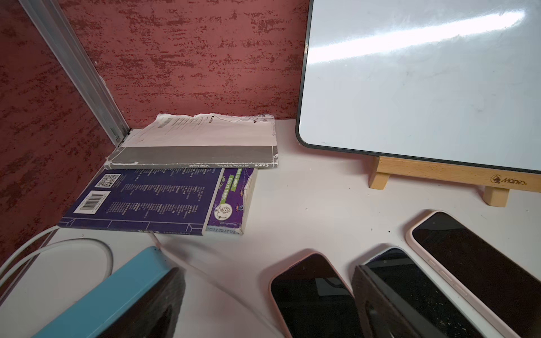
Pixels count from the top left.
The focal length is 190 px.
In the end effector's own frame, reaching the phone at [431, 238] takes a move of 19.6 centimetres to the right, 8.7 centimetres down and 10.5 centimetres forward.
